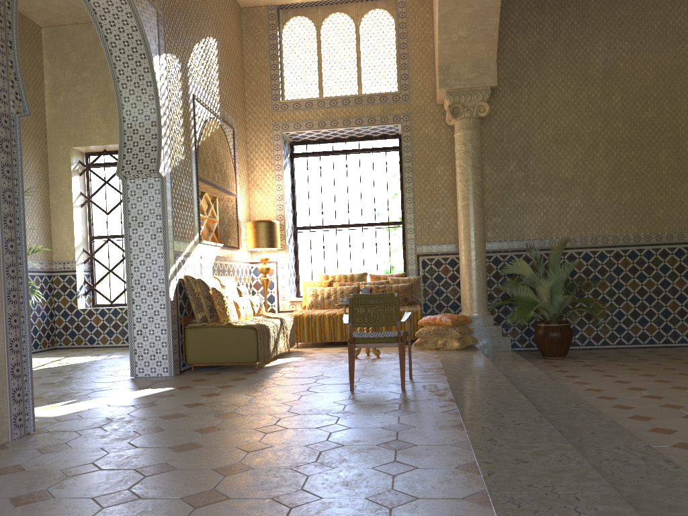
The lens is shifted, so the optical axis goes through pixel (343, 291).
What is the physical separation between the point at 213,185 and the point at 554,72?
7994mm

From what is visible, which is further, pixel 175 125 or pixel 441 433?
pixel 175 125

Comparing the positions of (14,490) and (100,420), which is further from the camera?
(100,420)

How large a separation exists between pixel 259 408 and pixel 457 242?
27.1 ft

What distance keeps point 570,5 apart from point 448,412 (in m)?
11.3

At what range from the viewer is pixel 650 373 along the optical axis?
997cm

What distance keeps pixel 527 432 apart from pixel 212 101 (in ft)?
30.4

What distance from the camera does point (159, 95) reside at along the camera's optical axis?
9.13 metres

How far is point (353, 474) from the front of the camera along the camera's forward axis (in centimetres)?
419

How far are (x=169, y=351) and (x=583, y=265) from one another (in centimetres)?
920

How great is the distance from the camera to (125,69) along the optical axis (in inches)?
356

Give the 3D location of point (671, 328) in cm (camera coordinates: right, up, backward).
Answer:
(725, -82, -1316)

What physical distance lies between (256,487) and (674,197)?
41.0 ft

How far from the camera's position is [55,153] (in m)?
14.7

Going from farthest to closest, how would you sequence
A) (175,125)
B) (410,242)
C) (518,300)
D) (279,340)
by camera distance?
(410,242), (518,300), (279,340), (175,125)

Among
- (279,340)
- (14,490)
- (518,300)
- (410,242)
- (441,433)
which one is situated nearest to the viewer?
(14,490)

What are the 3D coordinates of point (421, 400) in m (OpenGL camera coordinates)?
(0.87, -1.22, -6.69)

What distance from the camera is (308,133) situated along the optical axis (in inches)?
561

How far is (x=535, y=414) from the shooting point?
19.0ft

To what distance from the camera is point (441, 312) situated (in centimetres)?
1372

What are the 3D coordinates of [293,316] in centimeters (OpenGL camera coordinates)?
(-108, -54, -1280)

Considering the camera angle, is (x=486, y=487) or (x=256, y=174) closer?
(x=486, y=487)

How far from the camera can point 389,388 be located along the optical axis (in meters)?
7.49
